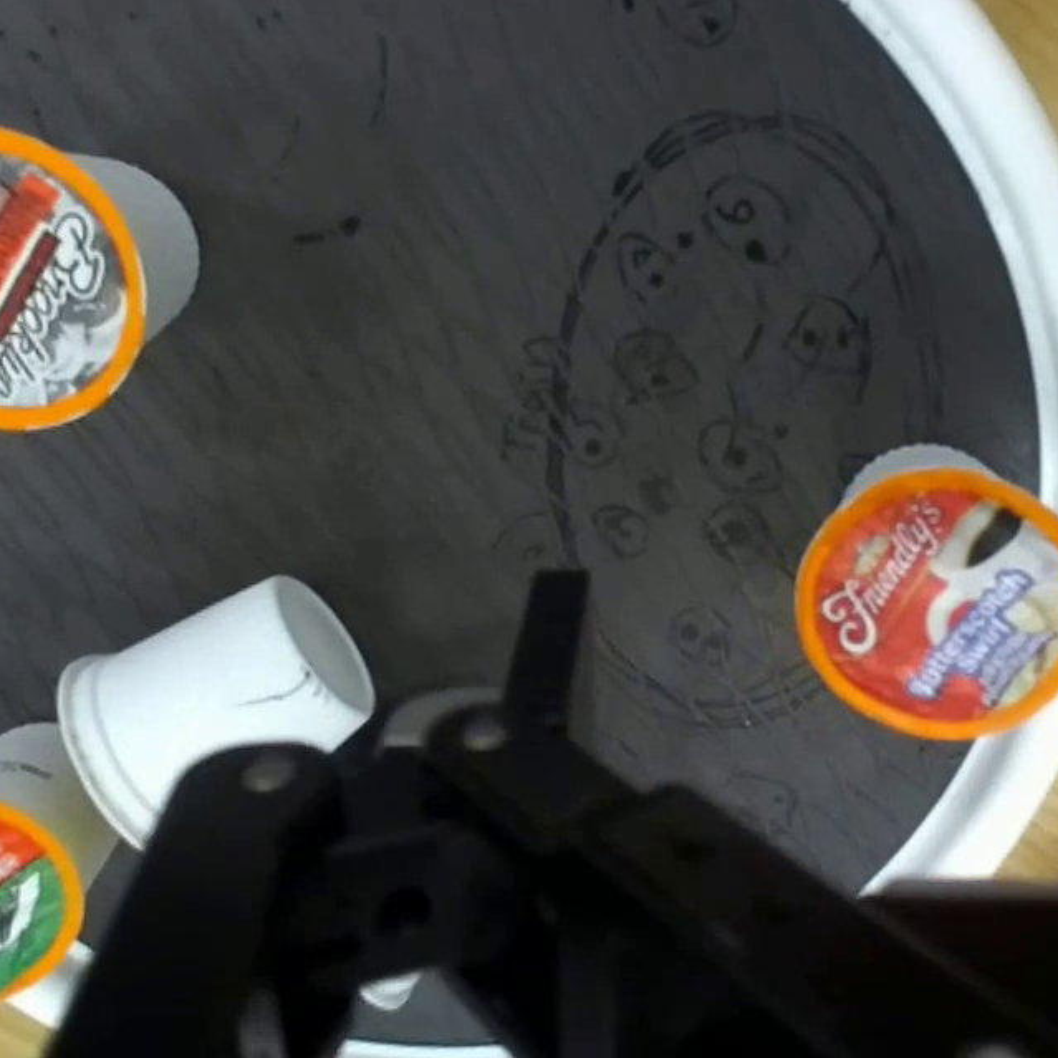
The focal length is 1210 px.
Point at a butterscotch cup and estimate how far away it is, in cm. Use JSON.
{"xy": [946, 605], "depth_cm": 20.6}
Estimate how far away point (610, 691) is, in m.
0.266
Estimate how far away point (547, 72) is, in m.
0.228
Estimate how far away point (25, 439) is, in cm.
25.2
